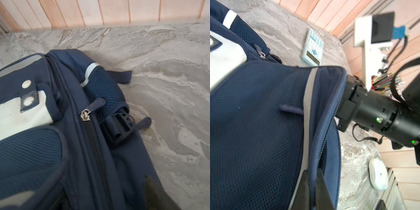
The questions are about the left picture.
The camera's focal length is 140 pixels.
Q1. how far is the student bag at [25, 159] off the gripper centerline, left or right? In cm, please. No need to be exact.
A1. Left 6 cm.

Q2. Looking down the gripper's axis, how far ahead of the tips is the student bag at [25, 159]? In cm, please. No need to be exact.
A2. 3 cm.

